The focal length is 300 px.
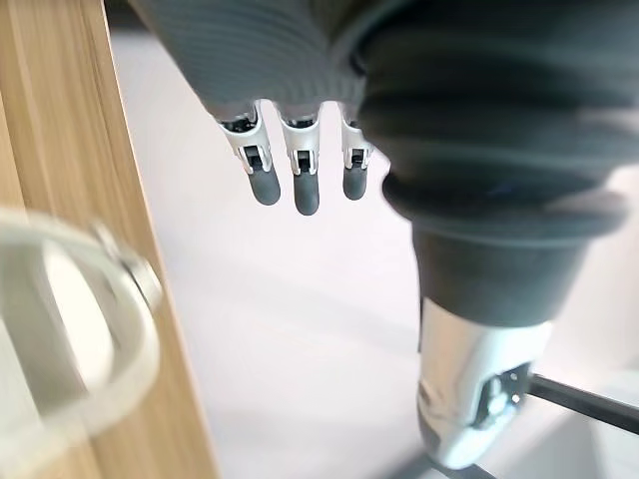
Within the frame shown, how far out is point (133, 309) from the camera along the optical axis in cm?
21.8

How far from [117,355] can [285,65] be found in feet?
0.76

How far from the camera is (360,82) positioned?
0.07 m

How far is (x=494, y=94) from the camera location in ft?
0.14

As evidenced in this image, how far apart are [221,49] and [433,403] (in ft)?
0.32

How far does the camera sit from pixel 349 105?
0.08m

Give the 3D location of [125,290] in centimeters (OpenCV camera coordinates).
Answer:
(-14.4, 3.1, 21.4)

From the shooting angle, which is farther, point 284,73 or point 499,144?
point 284,73

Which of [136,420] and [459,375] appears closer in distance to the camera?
[459,375]

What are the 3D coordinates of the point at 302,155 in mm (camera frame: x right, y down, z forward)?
(-12, -43, 139)

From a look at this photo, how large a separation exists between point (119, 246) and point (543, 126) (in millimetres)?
252

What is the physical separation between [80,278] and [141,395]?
0.307ft

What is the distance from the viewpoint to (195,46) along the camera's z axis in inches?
2.46

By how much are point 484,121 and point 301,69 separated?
4.4 cm

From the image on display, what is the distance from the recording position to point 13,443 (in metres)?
0.15

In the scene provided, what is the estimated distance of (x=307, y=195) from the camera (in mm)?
165

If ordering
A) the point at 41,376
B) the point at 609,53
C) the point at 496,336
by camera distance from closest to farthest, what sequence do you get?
the point at 609,53 < the point at 496,336 < the point at 41,376

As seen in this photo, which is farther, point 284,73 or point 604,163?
point 284,73

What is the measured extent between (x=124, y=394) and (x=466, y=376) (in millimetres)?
241

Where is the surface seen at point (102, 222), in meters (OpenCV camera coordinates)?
(-0.160, -0.018, 0.213)

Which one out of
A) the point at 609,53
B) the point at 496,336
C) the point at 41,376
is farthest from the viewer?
the point at 41,376

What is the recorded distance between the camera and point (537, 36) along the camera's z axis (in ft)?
0.12

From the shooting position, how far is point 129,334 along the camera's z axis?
21.6cm
